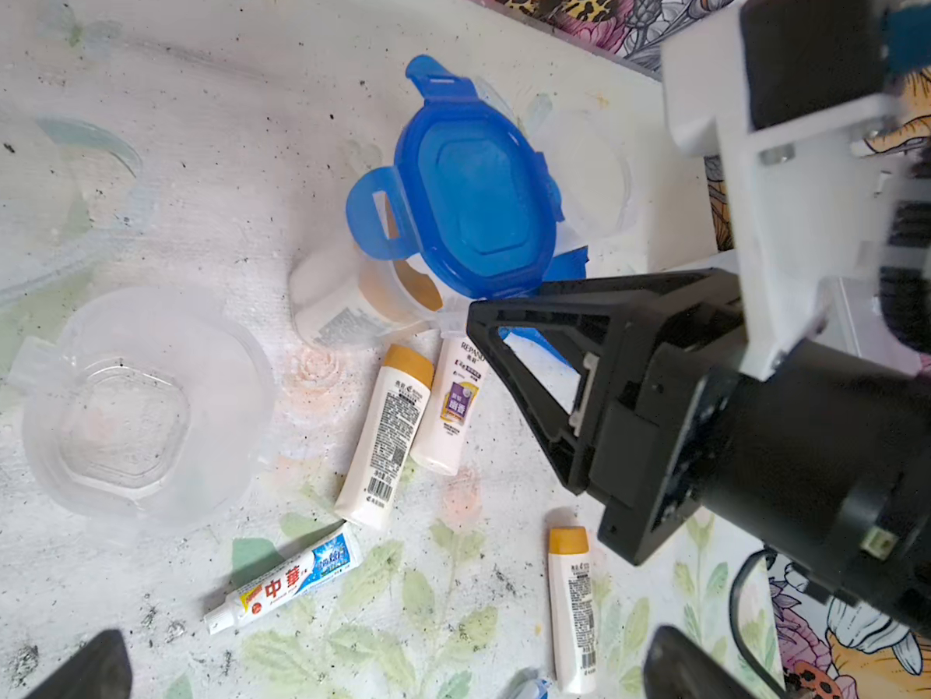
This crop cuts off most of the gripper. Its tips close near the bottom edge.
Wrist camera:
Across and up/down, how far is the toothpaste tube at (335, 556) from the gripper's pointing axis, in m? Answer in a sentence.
The sideways and vertical offset from the gripper's axis to the toothpaste tube at (335, 556) is 0.038 m to the left and 0.170 m down.
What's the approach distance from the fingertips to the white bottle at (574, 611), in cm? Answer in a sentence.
To be level with the white bottle at (574, 611), the gripper must still advance 23.1 cm.
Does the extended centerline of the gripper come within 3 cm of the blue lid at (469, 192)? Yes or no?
no
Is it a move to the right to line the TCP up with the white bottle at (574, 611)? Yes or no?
yes
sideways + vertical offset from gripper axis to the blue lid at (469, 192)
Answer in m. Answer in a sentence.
The sideways and vertical offset from the gripper's axis to the blue lid at (469, 192) is 0.032 m to the right and 0.049 m up.
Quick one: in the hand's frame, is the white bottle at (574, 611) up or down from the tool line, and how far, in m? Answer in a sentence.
The up/down move of the end effector in its own frame that lines it up with the white bottle at (574, 611) is 0.269 m down.
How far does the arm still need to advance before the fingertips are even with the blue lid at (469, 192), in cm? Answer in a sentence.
The approach-axis offset between the TCP and the blue lid at (469, 192) is 16.7 cm.
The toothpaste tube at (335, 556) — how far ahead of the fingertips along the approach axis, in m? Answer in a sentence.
Along the gripper's pointing direction, the toothpaste tube at (335, 556) lies ahead of the fingertips by 0.189 m.
